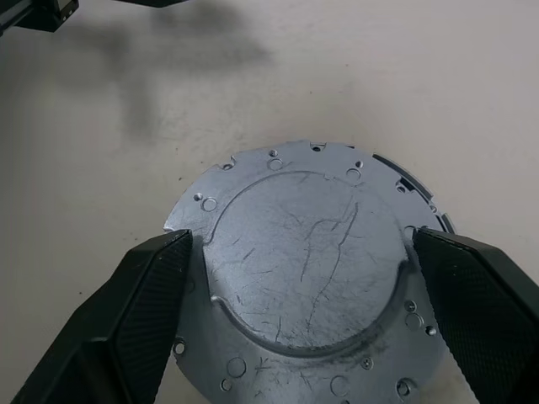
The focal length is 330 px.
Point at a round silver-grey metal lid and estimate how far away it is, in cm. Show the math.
Position in the image: (306, 309)
Edge pixels: (190, 271), (419, 271)
Span in pixels = 419 - 190 = 229 px
Physical span: about 6.6 cm
Distance from the camera = focal length * physical span / span in pixels = 330 * 6.6 / 229 = 9.5 cm
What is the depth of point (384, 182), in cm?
10.9
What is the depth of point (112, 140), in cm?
15.0
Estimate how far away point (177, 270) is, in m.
0.087
